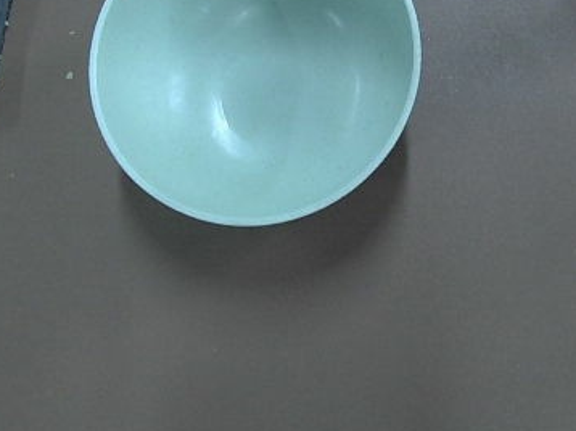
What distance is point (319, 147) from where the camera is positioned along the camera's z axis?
1.103 feet

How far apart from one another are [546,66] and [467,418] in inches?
6.34

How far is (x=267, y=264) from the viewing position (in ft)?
1.129

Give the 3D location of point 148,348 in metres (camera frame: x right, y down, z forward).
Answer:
(-0.063, 0.061, 0.350)

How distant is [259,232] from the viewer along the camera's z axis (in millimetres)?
347

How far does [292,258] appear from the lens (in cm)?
34.2

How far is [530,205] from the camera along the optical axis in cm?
32.5

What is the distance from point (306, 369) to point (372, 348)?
31 millimetres

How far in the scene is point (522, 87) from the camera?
330mm

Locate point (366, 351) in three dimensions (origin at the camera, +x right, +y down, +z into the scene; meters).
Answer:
(0.035, 0.060, 0.332)

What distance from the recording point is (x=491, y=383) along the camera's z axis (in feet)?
1.053

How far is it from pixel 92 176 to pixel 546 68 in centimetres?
21.9

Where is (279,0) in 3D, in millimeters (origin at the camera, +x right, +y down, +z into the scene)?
(-4, -99, 340)

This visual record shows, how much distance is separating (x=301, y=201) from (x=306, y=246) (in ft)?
0.156

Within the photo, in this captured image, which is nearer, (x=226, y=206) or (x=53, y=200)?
(x=226, y=206)

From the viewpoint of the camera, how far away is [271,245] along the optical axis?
34.5cm

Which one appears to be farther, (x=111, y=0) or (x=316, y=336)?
(x=316, y=336)

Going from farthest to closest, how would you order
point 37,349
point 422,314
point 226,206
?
point 37,349, point 422,314, point 226,206

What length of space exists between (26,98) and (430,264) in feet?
0.698

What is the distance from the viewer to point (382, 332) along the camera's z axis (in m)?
0.332

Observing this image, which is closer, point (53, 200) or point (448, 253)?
point (448, 253)

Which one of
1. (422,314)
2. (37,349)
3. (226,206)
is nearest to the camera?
(226,206)

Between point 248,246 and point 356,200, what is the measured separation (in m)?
0.054
